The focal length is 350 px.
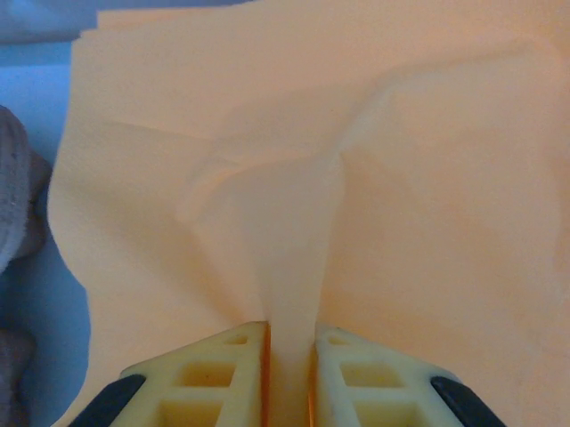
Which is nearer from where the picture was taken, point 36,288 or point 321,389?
point 321,389

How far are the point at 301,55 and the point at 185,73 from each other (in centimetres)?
5.1

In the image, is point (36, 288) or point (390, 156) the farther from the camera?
point (36, 288)

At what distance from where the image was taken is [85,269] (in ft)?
0.455

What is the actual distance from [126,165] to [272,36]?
83 millimetres

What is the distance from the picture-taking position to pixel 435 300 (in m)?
0.141

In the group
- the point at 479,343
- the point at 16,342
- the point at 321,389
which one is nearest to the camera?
the point at 321,389

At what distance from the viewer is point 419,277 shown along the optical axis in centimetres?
14.2

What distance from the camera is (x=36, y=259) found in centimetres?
21.5

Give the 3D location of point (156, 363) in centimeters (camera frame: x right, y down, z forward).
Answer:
(-2.5, 3.0, 6.8)

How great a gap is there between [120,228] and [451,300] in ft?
0.452

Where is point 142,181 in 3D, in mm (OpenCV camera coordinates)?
(-59, -13, 146)

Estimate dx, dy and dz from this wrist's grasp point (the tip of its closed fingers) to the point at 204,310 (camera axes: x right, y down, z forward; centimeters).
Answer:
(-3.3, 0.5, 4.5)

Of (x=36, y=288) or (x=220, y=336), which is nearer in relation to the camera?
(x=220, y=336)

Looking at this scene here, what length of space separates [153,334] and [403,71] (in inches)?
5.83

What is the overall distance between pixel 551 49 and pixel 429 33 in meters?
0.049

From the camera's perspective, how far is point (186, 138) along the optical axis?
14.8cm

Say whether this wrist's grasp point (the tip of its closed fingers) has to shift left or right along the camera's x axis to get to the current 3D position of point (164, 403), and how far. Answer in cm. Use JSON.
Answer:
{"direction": "left", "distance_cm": 2.1}

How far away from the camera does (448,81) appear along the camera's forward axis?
14.5 centimetres

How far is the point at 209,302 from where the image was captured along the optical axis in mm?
140

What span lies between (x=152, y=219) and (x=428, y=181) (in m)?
0.115

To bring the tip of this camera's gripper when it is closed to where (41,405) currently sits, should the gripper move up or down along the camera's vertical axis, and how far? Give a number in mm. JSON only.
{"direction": "down", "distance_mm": 78}

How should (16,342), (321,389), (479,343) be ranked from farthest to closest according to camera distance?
(16,342) → (479,343) → (321,389)

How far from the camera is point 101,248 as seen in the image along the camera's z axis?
0.139m

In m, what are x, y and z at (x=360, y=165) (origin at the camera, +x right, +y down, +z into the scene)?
(0.031, -0.020, 0.142)

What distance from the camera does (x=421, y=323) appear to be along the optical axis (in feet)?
0.460

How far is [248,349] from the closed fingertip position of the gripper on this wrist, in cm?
2.2
